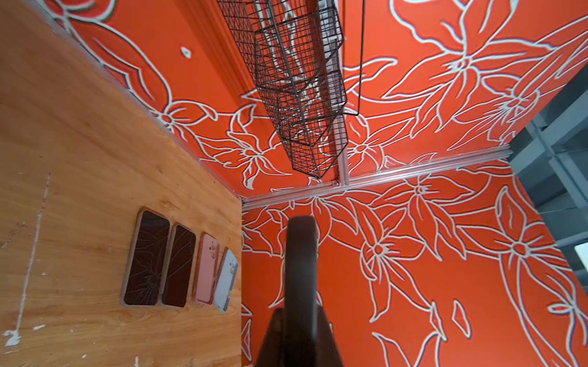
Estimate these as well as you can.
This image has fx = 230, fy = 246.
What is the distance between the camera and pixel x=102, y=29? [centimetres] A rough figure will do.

37 centimeters

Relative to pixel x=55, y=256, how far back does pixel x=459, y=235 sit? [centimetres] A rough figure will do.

45 centimeters

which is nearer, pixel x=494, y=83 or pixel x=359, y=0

pixel x=359, y=0

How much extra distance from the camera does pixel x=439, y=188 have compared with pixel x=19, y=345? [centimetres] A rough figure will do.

57 centimeters

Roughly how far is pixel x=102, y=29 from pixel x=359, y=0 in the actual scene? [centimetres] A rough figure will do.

41 centimeters

